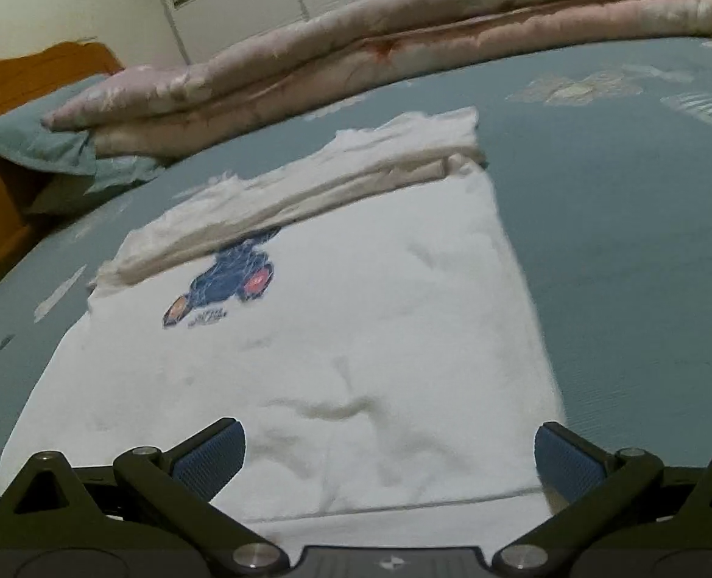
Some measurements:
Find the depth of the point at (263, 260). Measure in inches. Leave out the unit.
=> 13.7
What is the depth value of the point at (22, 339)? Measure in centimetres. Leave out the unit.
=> 47.7
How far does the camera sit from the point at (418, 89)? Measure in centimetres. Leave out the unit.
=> 74.0
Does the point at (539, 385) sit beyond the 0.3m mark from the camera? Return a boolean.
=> False
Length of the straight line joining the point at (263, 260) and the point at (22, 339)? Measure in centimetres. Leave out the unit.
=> 39.8
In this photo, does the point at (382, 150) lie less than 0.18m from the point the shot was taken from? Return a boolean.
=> False
